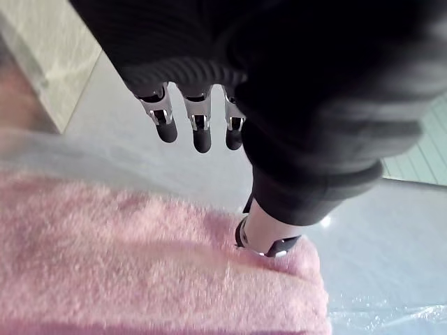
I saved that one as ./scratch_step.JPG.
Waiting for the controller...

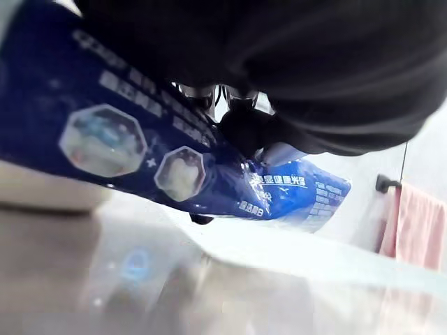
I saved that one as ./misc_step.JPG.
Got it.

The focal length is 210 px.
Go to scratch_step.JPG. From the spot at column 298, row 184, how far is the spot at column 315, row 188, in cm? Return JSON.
{"result_cm": 0.6}
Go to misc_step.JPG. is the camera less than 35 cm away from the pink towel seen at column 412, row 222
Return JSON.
{"result": false}
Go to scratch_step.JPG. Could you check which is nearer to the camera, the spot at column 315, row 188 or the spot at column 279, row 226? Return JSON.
{"result": "spot at column 315, row 188"}
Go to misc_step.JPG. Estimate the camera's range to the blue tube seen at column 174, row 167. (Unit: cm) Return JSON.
{"result_cm": 6.9}
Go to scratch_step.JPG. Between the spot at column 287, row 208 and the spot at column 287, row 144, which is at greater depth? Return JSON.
{"result": "spot at column 287, row 208"}
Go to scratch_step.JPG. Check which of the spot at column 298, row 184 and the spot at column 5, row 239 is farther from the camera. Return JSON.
{"result": "spot at column 5, row 239"}
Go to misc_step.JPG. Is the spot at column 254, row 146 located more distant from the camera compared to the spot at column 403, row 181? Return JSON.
{"result": false}
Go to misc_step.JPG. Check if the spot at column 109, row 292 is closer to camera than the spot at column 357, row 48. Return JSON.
{"result": false}
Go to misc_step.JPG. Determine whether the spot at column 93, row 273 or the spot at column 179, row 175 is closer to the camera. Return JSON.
{"result": "spot at column 179, row 175"}
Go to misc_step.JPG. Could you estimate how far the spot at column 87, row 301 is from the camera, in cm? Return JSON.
{"result_cm": 8.9}
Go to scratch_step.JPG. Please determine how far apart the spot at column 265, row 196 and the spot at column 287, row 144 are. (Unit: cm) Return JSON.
{"result_cm": 3.4}
